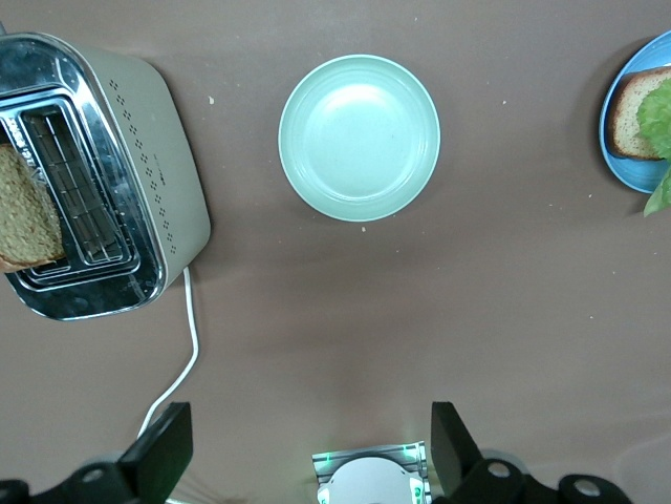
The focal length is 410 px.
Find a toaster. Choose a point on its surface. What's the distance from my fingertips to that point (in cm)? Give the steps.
Where the fingertips would meet: pixel (313, 410), depth ≈ 16.4 cm
Toaster: pixel (157, 180), depth ≈ 40.2 cm
Forward = object depth - fingertip depth = 40.2 - 16.4 = 23.8 cm
Right of the fingertips ≈ -17.0 cm
Down from the fingertips ≈ -13.8 cm
Straight-line distance = √(forward² + right² + down²) = √(23.8² + (-17.0)² + (-13.8)²) = 32.3 cm
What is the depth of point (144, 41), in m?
0.48
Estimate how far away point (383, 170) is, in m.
0.53
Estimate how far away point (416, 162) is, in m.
0.52
